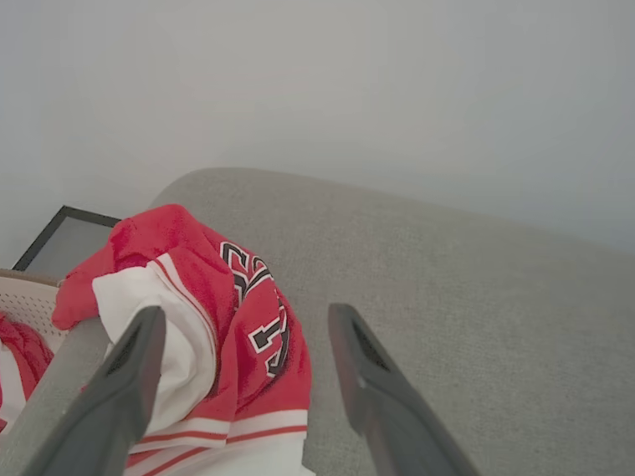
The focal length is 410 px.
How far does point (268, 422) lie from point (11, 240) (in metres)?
0.68

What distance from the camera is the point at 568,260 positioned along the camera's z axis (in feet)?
1.35

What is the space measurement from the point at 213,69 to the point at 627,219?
22.71 inches

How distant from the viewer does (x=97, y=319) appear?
318 millimetres

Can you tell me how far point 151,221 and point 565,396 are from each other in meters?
0.33

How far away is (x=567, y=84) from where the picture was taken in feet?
1.56

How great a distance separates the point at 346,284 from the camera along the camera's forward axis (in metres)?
0.36

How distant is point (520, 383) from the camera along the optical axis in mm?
316

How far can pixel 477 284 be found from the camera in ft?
1.24

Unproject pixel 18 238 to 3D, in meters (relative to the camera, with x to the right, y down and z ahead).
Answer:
(-0.555, -0.001, 0.687)

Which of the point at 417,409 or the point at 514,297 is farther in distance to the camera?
the point at 514,297

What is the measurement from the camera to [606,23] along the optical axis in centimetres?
42.8

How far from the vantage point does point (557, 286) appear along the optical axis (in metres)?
0.39

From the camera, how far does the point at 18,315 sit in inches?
22.62

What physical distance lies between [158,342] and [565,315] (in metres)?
0.37

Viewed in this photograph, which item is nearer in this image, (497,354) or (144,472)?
(144,472)

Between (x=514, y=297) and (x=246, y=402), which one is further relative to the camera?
(x=514, y=297)

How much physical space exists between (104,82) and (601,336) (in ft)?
2.11

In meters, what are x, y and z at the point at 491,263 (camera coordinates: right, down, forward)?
(0.154, 0.024, 0.395)

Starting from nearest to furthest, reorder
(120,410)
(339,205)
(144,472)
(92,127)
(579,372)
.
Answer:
(120,410), (144,472), (579,372), (339,205), (92,127)

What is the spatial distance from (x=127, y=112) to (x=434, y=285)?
0.50 m

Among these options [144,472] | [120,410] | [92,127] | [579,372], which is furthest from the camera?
[92,127]

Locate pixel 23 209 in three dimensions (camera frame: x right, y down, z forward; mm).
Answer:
(-538, -54, 679)
